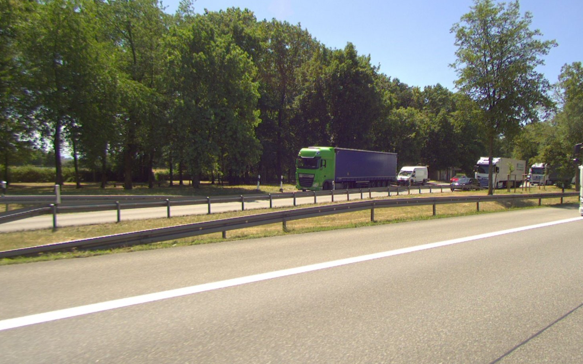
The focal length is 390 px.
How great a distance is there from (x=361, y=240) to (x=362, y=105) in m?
36.9

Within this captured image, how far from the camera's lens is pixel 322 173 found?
33.5 m

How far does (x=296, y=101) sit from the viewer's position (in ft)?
149

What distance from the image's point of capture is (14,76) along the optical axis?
2644 cm

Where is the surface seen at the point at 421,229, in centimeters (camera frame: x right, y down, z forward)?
(378, 133, 1131)

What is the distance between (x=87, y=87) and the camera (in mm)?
27252

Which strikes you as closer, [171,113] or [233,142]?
[171,113]

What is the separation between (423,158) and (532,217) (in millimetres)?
60597

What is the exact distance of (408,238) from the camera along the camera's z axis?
9.67 m

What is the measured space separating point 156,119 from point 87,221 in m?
15.6

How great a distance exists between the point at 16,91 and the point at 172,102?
387 inches

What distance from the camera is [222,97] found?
3067cm

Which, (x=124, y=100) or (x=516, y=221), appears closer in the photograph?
(x=516, y=221)

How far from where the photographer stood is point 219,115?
2822 cm

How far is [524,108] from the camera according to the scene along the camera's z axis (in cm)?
2713

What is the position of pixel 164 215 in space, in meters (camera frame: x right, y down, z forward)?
(-4.86, 1.23, 15.45)

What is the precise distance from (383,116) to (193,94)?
30.0 meters

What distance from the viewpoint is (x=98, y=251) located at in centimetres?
793

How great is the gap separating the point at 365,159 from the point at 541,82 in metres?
16.8

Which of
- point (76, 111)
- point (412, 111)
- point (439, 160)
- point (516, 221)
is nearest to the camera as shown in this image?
point (516, 221)

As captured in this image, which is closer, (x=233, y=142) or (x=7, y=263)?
(x=7, y=263)

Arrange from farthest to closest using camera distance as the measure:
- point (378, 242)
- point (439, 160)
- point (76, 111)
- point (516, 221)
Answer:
1. point (439, 160)
2. point (76, 111)
3. point (516, 221)
4. point (378, 242)

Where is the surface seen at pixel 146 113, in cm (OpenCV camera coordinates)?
(-976, -446, 2708)
